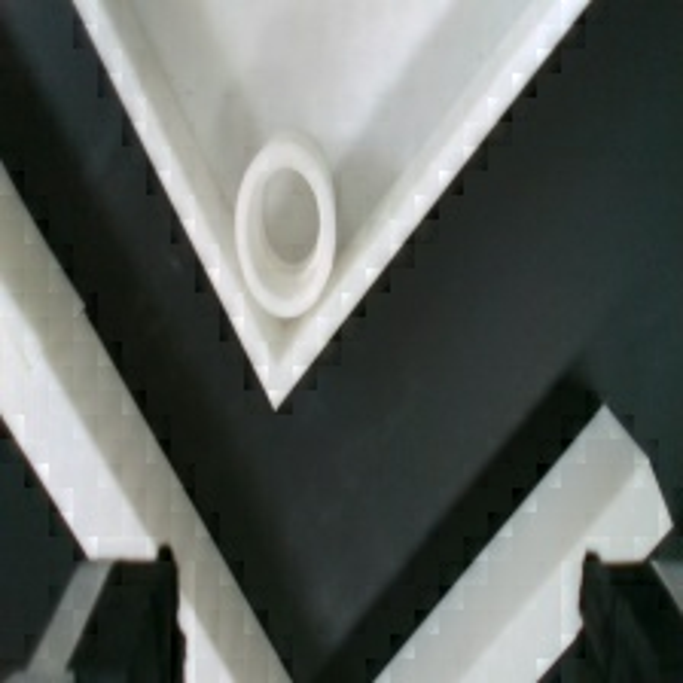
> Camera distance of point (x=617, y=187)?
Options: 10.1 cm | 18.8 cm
18.8 cm
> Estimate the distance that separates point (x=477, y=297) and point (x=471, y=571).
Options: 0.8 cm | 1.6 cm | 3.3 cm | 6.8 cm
6.8 cm
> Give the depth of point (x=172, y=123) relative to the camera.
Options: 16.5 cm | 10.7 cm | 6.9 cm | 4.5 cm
16.5 cm
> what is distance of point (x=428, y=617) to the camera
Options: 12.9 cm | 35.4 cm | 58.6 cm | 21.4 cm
21.4 cm
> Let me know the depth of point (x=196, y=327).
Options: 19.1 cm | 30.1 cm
19.1 cm
